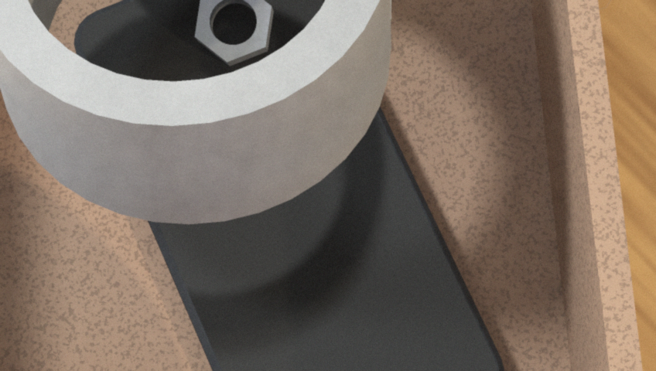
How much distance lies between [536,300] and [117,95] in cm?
14.6

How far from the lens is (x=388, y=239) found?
57.8cm

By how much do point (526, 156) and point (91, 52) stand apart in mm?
122

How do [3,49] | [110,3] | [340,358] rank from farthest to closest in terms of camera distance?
[110,3] → [340,358] → [3,49]

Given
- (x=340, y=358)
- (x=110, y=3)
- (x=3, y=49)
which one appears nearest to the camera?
(x=3, y=49)

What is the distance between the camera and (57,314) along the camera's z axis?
22.84 inches

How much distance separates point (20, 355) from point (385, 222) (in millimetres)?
103

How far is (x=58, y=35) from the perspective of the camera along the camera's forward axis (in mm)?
608

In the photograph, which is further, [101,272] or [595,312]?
[101,272]

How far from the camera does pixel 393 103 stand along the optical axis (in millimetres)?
600

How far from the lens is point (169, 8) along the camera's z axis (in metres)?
0.601

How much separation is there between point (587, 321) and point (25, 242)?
156 mm

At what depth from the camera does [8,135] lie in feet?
1.960

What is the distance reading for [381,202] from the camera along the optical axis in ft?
1.907

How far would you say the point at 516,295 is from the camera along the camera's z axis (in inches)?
22.86

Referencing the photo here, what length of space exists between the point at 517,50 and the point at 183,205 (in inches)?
5.06

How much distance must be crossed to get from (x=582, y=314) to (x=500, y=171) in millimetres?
64

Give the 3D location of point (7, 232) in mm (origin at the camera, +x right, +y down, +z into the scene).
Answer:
(-86, 13, 588)

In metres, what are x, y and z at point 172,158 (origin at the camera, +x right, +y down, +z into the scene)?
(-0.035, -0.006, 0.500)

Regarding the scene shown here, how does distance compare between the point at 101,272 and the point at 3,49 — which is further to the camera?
the point at 101,272

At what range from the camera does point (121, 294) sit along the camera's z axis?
0.582m

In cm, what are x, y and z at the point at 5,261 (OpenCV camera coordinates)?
(-8.6, 2.0, 58.5)
